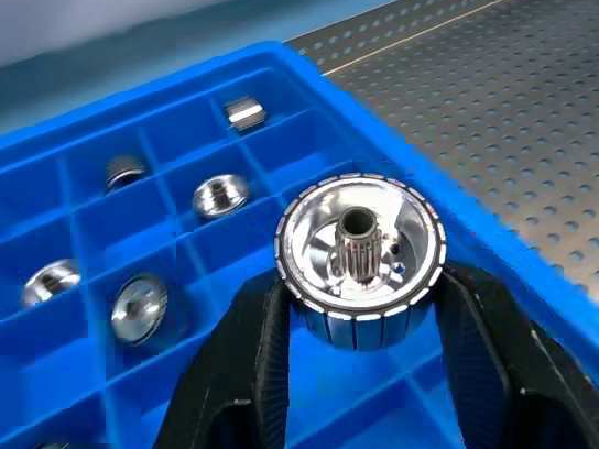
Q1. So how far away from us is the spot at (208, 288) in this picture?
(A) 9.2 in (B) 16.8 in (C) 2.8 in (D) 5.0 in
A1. (A)

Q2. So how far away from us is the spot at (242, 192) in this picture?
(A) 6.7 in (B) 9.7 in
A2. (B)

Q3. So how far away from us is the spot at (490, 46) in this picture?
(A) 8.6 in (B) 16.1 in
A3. (B)

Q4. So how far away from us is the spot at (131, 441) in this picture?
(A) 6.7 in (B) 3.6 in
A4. (A)

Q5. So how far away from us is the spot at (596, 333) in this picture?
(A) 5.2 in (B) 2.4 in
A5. (A)

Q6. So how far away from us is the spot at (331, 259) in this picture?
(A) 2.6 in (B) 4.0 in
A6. (B)

